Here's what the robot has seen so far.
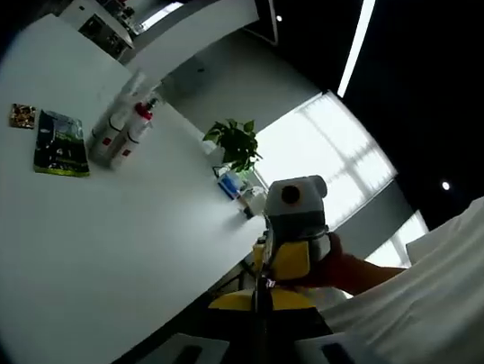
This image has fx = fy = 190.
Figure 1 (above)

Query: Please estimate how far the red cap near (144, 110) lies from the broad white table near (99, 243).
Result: around 9.3 in
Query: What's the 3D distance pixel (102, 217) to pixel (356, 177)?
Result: around 107.6 in
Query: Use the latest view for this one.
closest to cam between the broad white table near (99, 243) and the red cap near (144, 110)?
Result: the broad white table
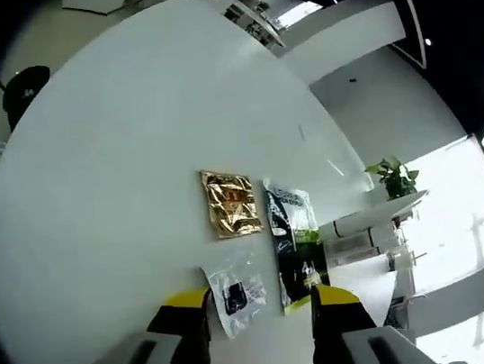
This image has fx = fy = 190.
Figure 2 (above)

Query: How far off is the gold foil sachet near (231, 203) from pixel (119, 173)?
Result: around 3.9 in
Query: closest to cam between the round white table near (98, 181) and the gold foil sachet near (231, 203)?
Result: the round white table
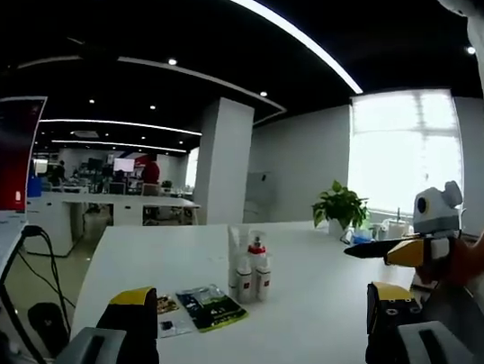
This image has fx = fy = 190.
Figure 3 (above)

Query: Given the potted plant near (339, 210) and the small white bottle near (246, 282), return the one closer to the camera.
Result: the small white bottle
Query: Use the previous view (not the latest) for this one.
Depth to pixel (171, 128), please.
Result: around 6.2 in
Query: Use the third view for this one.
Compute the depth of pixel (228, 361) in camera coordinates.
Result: around 7.2 in
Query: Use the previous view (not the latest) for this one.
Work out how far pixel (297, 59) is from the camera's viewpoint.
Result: around 79.8 in
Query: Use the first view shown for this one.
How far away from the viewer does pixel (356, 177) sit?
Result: around 90.2 in
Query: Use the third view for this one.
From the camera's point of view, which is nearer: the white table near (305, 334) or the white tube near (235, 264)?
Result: the white table
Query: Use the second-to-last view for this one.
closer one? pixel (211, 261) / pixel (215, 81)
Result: pixel (211, 261)
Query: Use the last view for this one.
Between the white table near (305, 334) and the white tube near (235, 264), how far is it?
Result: around 8.4 in
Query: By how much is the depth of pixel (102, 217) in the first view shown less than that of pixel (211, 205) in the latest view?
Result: 102.3 in
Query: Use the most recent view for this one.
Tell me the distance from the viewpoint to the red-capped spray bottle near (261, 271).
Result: around 15.1 in
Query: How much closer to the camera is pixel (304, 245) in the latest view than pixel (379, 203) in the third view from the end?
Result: 50.5 in
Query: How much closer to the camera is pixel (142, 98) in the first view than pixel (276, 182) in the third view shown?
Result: 123.7 in
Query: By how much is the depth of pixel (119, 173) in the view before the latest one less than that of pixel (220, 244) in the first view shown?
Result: 16.2 in
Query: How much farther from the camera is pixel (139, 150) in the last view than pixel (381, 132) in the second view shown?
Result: 127.0 in
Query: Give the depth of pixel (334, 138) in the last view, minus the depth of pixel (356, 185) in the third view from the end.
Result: 13.5 in
